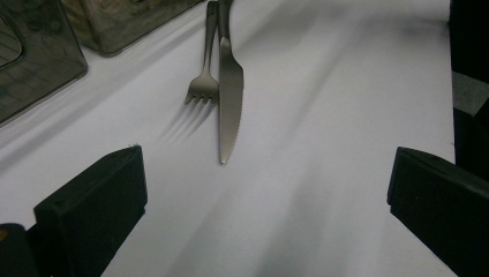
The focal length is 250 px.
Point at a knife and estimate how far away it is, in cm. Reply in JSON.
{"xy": [231, 79], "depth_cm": 19.9}
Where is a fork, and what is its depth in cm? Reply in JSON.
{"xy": [204, 85], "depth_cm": 19.2}
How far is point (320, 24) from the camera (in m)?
0.28
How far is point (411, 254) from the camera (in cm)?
13.3
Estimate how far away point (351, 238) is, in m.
0.14
